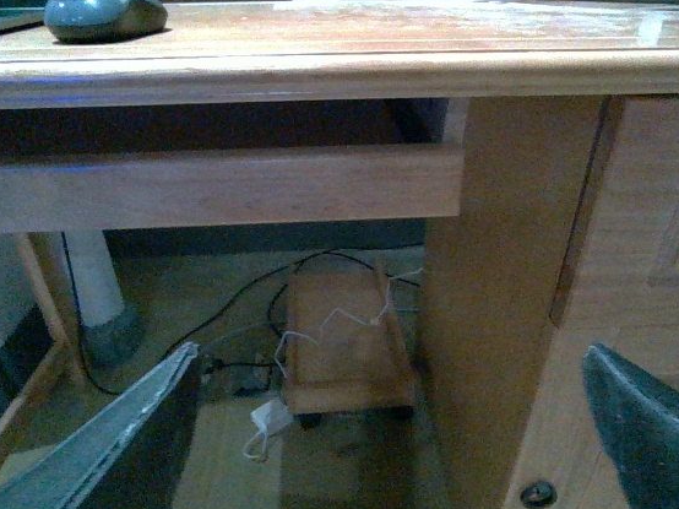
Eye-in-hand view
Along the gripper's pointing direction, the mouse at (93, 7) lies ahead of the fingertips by 30 cm.
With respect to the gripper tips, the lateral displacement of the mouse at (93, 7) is 18 cm left.
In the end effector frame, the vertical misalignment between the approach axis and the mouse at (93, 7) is 5 cm up.
